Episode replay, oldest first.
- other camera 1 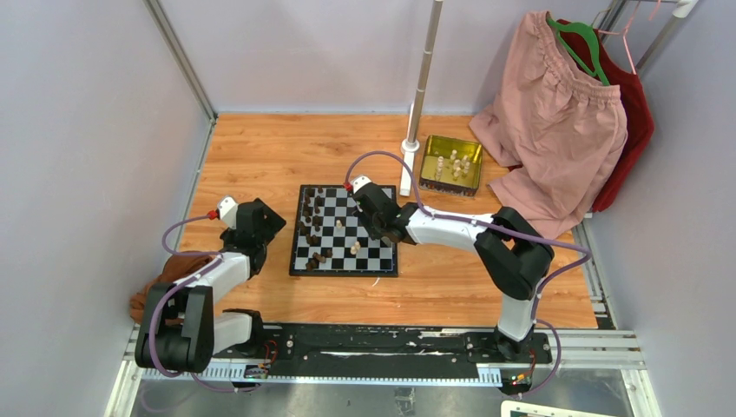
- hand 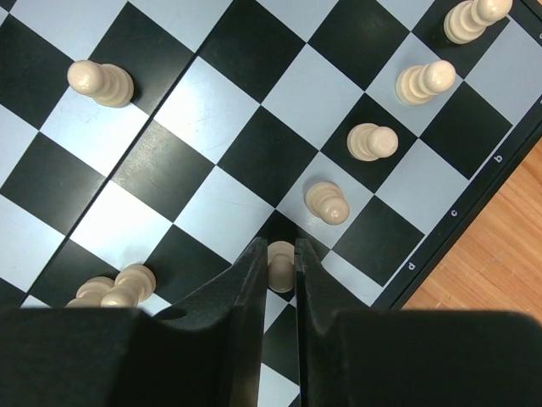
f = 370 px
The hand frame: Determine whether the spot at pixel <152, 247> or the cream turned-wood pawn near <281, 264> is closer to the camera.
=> the cream turned-wood pawn near <281, 264>
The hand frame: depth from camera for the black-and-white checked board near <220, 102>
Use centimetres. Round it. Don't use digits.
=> fifteen centimetres
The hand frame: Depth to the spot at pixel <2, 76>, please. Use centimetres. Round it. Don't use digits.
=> fifteen centimetres
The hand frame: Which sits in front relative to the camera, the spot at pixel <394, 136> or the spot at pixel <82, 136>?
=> the spot at pixel <394, 136>
